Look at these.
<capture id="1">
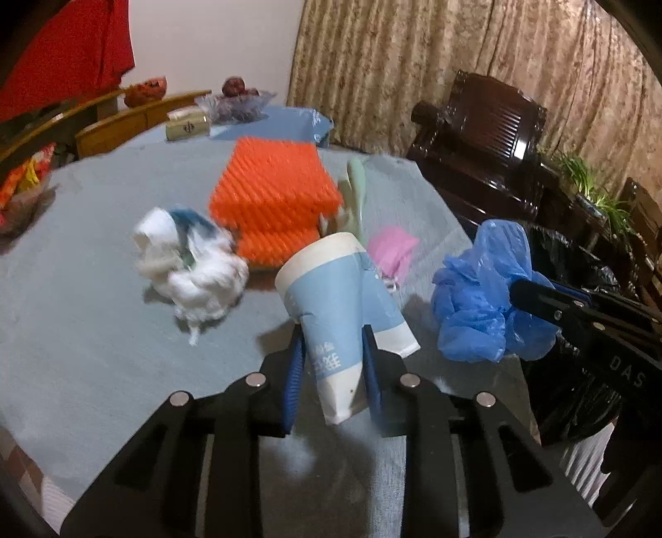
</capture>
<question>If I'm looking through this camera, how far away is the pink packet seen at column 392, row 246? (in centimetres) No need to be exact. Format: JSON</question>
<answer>{"answer_cm": 23}</answer>
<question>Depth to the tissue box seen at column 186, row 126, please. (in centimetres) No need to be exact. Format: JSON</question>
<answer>{"answer_cm": 47}</answer>
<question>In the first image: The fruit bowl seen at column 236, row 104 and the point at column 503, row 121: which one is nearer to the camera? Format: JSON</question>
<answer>{"answer": "fruit bowl seen at column 236, row 104"}</answer>
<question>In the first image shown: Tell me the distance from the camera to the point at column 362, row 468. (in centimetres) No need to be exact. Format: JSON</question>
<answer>{"answer_cm": 11}</answer>
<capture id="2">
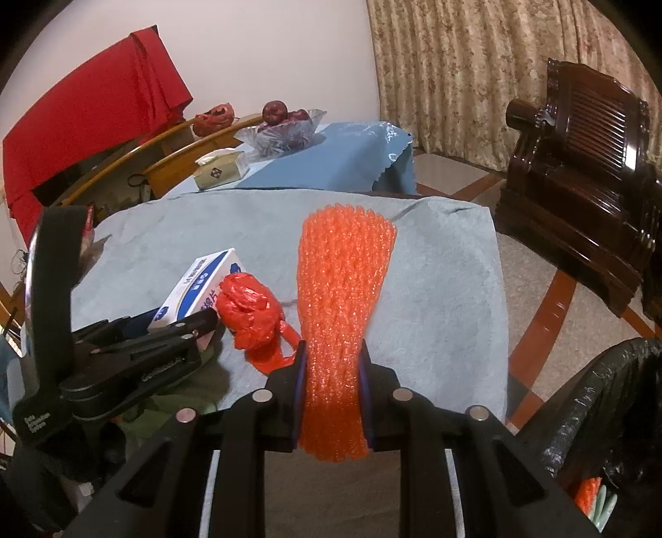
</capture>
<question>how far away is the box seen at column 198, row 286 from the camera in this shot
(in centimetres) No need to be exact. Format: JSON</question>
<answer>{"answer_cm": 20}</answer>
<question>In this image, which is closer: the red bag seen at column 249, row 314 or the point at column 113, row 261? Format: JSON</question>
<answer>{"answer": "red bag seen at column 249, row 314"}</answer>
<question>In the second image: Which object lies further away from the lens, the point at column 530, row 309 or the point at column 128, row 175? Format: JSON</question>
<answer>{"answer": "point at column 128, row 175"}</answer>
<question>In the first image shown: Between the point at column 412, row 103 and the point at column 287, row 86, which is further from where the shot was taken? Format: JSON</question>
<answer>{"answer": "point at column 287, row 86"}</answer>
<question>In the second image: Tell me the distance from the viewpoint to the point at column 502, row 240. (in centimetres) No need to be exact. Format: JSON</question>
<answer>{"answer_cm": 96}</answer>
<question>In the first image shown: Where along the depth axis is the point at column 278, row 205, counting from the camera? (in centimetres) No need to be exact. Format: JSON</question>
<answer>{"answer_cm": 19}</answer>
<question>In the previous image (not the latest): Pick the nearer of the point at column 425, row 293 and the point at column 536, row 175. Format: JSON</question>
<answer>{"answer": "point at column 425, row 293"}</answer>
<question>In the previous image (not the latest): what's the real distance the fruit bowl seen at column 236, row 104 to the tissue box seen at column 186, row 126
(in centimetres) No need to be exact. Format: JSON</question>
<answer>{"answer_cm": 19}</answer>
